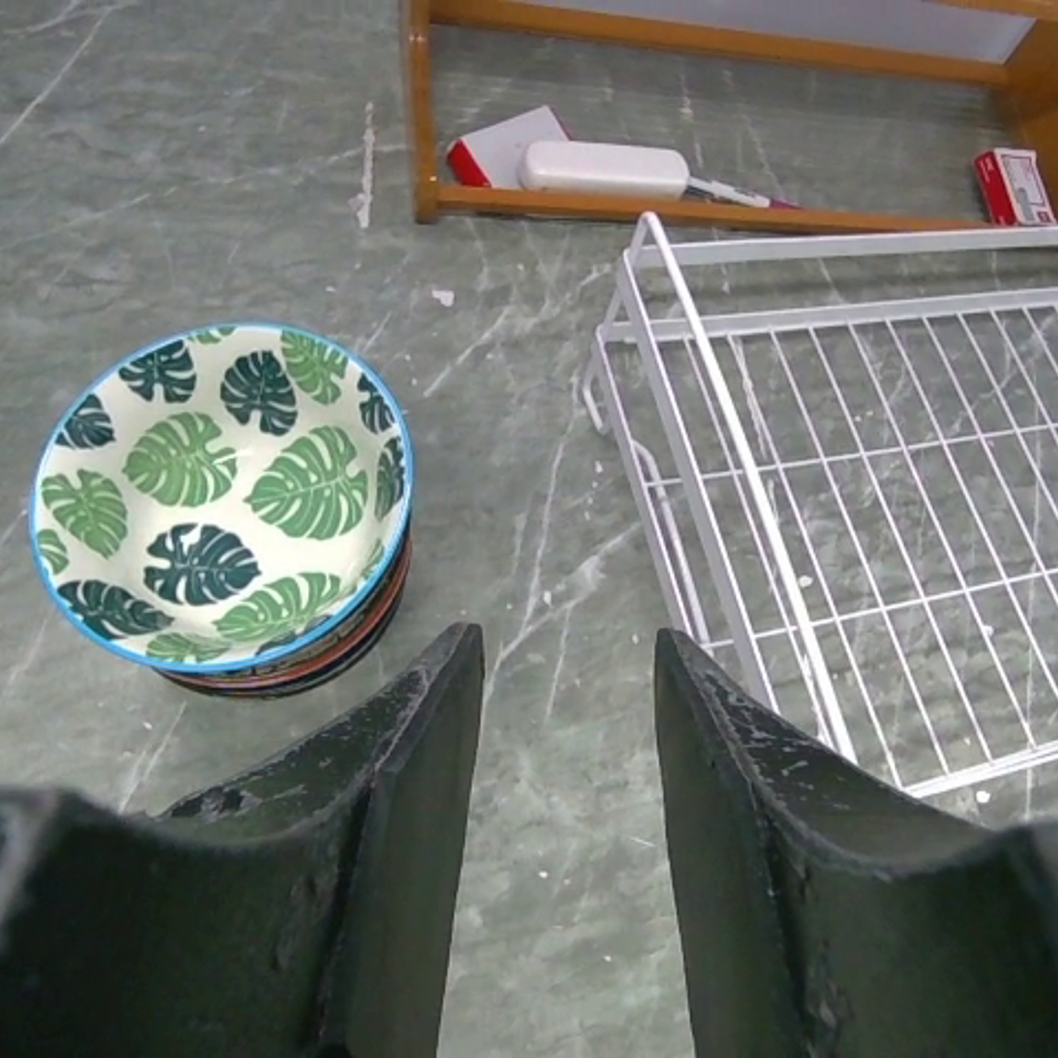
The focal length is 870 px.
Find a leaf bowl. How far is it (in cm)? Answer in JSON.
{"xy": [221, 505], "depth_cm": 32.0}
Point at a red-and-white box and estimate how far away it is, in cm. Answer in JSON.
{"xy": [1015, 197], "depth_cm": 61.6}
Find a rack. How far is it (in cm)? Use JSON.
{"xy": [970, 527], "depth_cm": 51.4}
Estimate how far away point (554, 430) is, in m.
0.476
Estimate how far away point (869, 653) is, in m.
0.463
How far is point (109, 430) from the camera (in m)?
0.293
